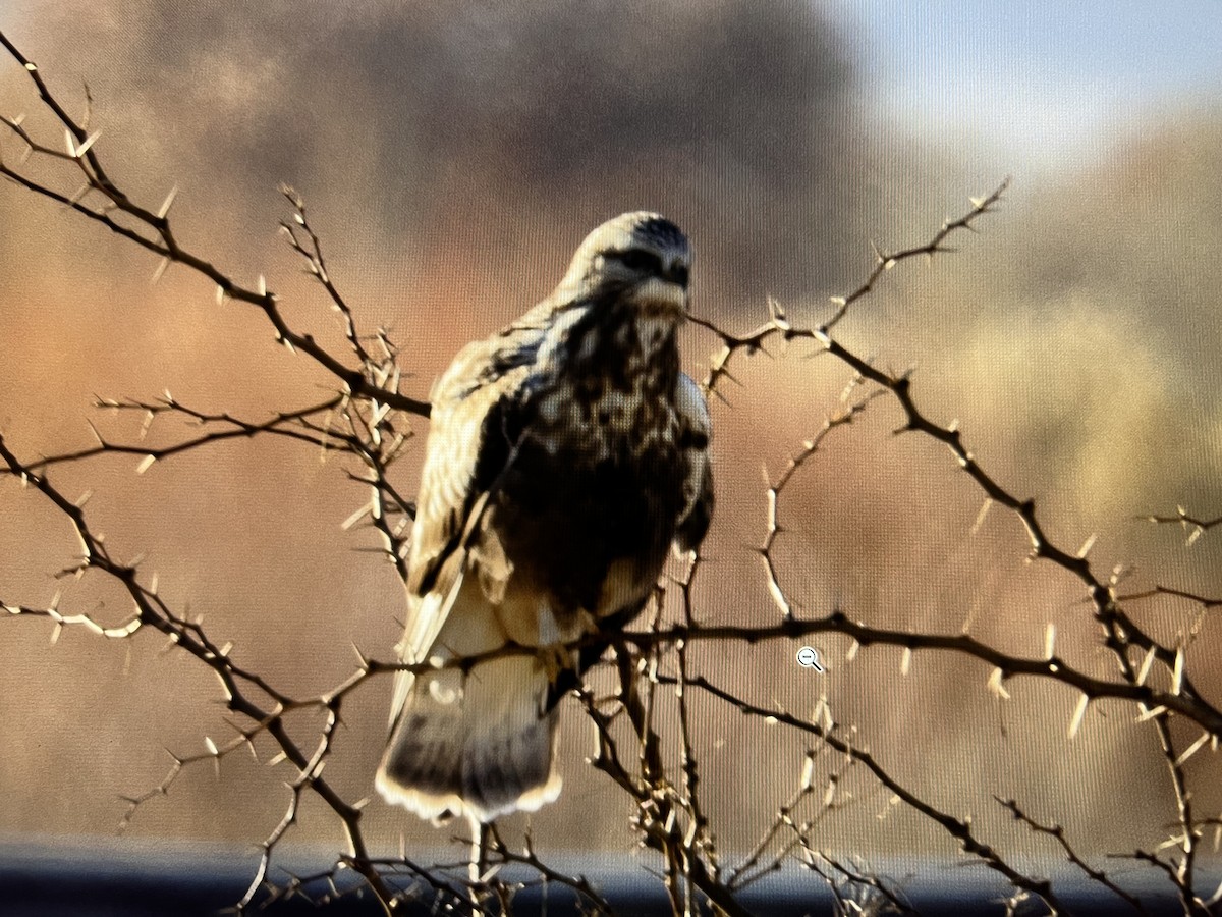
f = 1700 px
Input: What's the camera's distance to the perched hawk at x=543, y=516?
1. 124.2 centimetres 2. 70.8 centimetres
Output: 1
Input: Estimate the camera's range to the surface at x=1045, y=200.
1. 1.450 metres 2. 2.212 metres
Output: 1
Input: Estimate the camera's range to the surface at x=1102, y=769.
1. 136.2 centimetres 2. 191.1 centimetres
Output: 1
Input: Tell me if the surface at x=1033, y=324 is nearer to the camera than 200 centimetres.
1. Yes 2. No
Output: 1
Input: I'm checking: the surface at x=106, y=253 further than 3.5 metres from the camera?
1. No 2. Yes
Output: 1
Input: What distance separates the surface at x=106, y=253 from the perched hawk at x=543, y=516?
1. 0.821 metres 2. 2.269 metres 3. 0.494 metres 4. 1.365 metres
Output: 3
